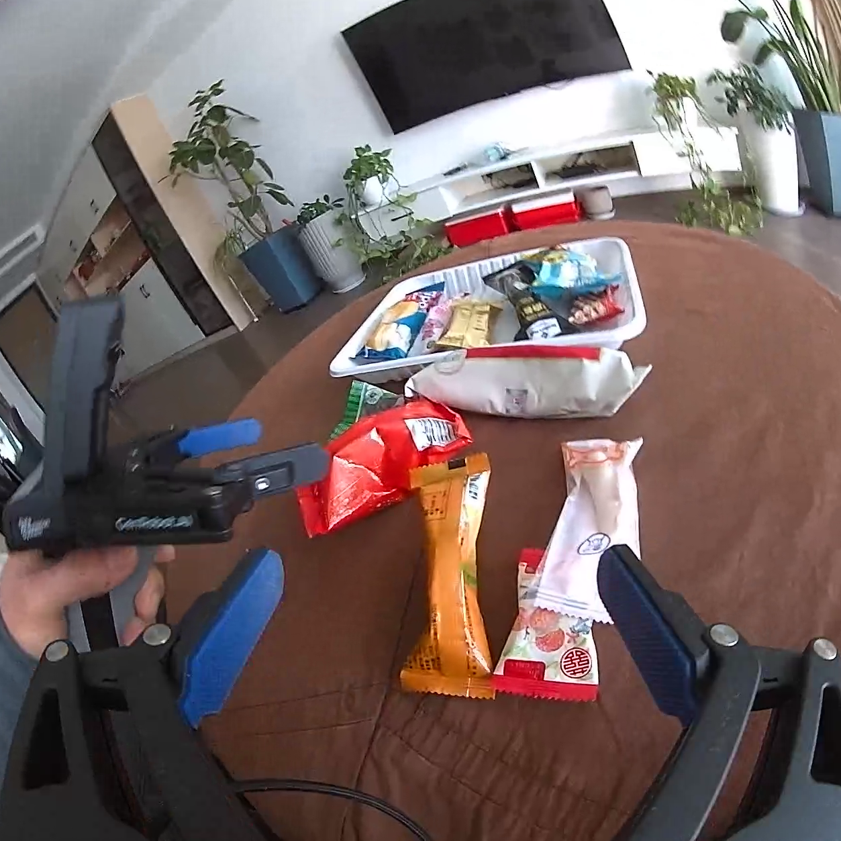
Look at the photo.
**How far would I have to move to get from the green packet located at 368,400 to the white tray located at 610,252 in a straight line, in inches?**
11.2 inches

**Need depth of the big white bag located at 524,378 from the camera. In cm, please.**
25.3 centimetres

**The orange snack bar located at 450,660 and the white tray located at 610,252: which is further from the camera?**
The white tray

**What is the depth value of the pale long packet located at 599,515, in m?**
0.180 metres

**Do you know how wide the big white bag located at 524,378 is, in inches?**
1.8 inches

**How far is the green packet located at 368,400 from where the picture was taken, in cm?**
32.6 centimetres

